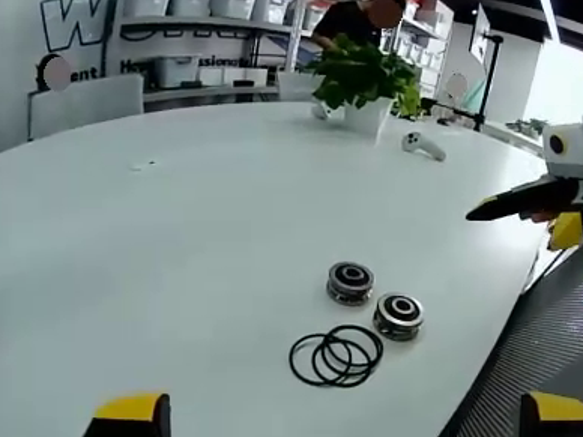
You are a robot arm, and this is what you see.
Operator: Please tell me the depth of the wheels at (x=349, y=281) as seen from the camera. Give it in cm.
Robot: Its depth is about 27.0 cm.
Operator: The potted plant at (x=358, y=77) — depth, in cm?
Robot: The camera is 83.9 cm from the potted plant at (x=358, y=77).
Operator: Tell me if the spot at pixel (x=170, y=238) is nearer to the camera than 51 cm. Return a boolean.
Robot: True
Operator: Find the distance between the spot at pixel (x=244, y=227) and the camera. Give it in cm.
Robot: The depth is 37.5 cm.
